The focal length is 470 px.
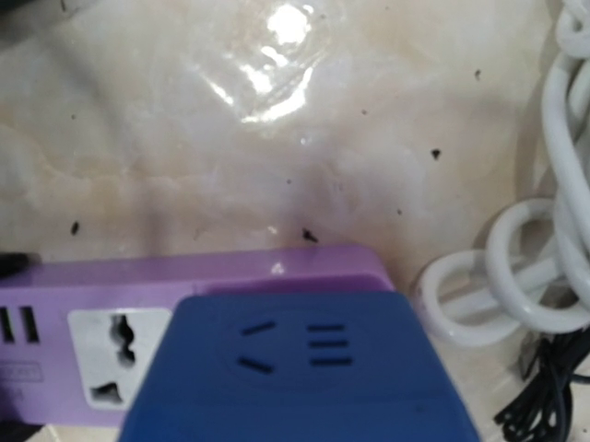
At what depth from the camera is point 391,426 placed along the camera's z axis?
66mm

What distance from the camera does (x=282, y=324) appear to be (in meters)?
0.097

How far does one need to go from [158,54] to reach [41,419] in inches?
5.02

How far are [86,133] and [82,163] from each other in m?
0.010

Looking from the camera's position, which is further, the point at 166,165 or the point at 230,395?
the point at 166,165

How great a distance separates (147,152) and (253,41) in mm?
50

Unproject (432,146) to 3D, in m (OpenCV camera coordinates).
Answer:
(0.046, -0.024, 0.148)

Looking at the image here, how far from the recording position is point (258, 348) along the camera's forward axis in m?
0.089

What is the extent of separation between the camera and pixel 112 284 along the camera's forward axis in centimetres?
13.1

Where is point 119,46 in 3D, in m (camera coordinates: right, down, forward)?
(-0.057, -0.058, 0.146)

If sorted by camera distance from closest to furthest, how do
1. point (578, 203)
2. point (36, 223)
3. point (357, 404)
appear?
point (357, 404)
point (578, 203)
point (36, 223)

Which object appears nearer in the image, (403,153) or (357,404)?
(357,404)

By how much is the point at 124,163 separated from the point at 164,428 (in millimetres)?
107

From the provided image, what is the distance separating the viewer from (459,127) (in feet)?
0.480

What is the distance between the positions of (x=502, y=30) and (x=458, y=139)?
0.039 m

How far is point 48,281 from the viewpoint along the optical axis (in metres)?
0.138

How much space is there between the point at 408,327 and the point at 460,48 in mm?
96

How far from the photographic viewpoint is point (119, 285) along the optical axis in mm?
130

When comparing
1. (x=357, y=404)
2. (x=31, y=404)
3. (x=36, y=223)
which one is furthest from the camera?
(x=36, y=223)

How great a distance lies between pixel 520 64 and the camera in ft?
0.463

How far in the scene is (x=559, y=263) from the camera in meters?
0.127

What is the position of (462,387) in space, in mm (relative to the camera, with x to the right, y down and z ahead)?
(64, 62, 165)

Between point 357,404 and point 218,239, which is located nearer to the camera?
point 357,404
